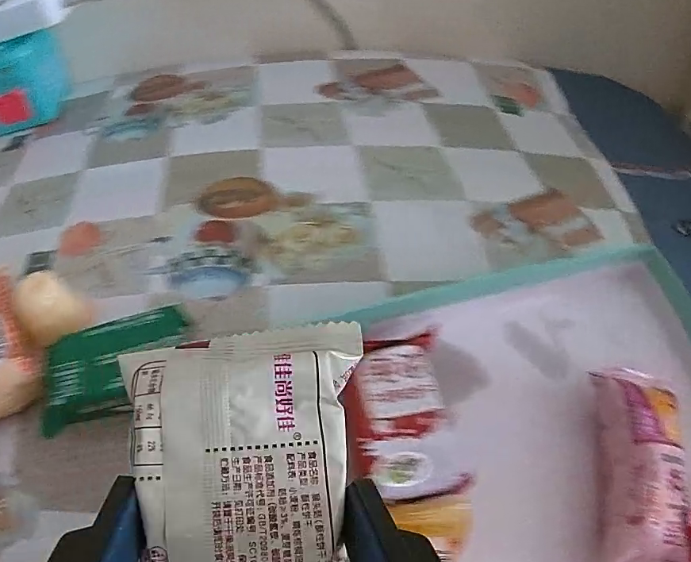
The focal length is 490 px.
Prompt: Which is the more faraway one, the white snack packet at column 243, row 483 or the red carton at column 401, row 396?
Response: red carton

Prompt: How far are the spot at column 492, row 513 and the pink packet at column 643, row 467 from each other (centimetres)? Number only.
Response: 7.5

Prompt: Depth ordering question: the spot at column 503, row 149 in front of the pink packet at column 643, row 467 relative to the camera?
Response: no

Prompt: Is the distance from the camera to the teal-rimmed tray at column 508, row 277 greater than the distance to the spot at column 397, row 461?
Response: yes

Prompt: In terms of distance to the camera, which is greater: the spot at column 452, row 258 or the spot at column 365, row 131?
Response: spot at column 365, row 131

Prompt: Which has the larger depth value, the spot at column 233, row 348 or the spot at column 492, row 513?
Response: spot at column 492, row 513

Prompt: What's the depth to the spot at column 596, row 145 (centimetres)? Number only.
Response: 38.8

